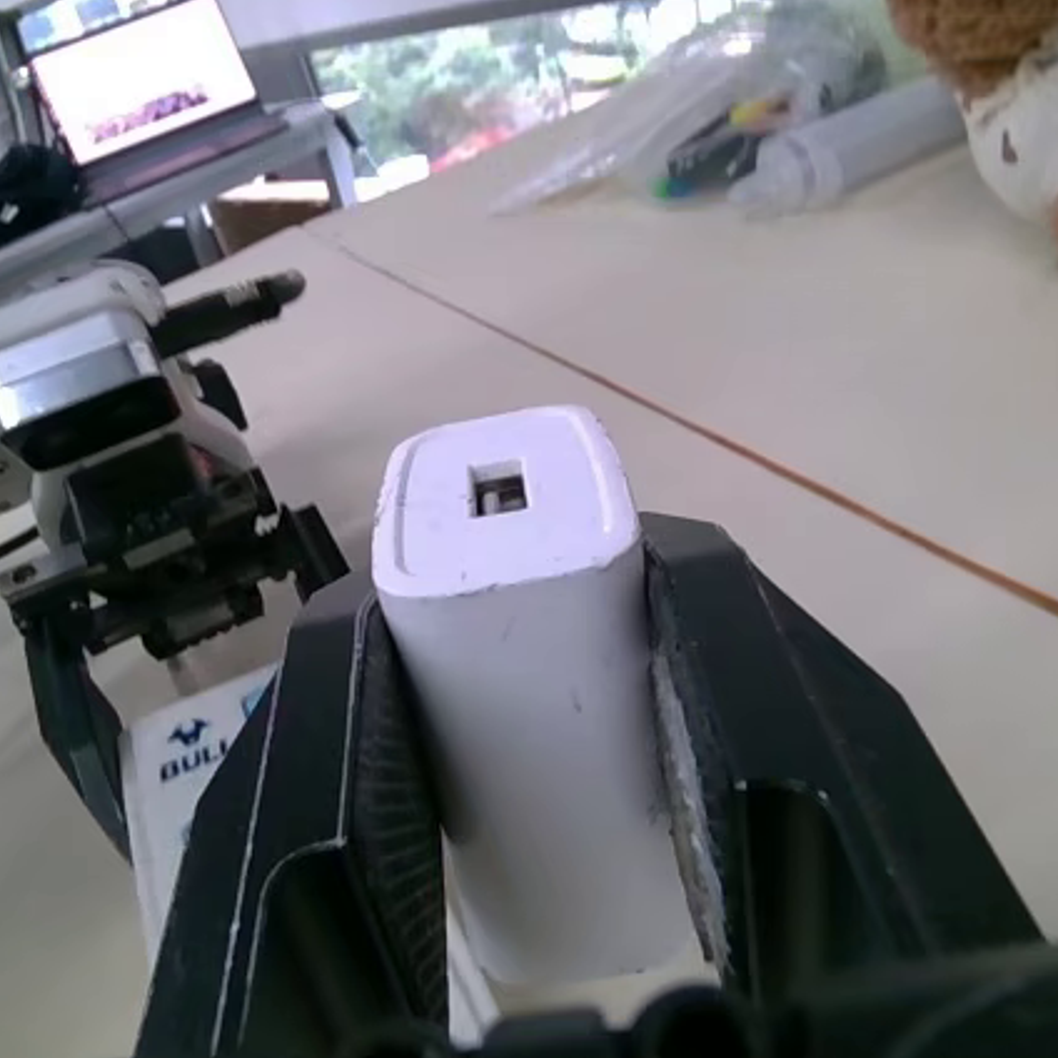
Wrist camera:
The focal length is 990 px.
How wide is the white charger located at (510,560), so I know how far to open the claw in cm? Return JSON.

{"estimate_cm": 1.9}

how long is the white charger located at (510,560) actually, not in the image
I need it in cm. Return JSON.

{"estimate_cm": 5.5}

